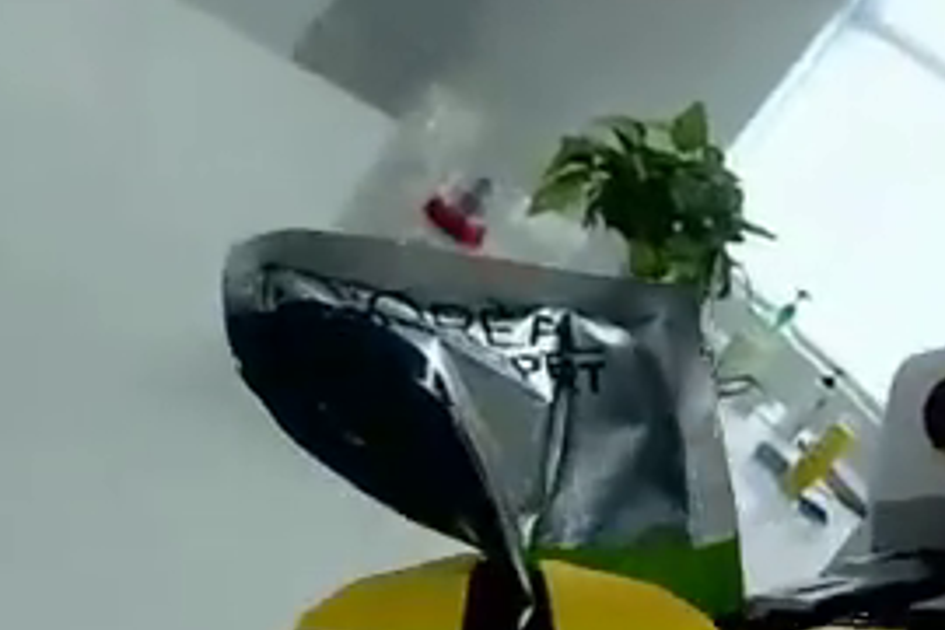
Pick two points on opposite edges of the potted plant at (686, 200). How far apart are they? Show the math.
True size ≈ 36.0 cm
Opposite edges: (577, 133), (749, 240)
Size in the image = sqrt((749 - 577)^2 + (240 - 133)^2) = 203 px
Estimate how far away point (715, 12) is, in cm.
282.3
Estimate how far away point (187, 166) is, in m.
0.562
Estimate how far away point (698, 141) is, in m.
1.271
